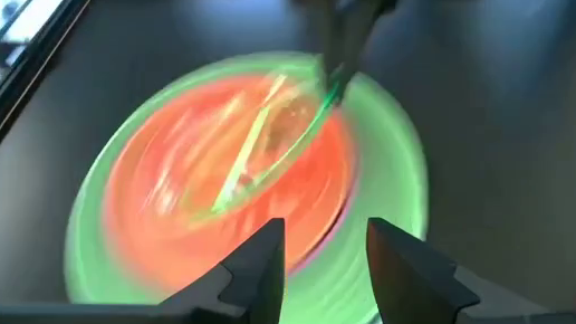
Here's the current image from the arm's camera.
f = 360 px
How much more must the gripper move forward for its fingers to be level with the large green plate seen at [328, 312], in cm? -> That'd be 9.3 centimetres.
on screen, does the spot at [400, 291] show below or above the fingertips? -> The spot at [400, 291] appears below the fingertips in the image.
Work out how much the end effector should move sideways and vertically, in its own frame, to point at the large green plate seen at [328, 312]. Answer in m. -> Go 0.014 metres to the right and 0.113 metres down.
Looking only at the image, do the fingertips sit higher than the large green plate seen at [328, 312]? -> Yes.
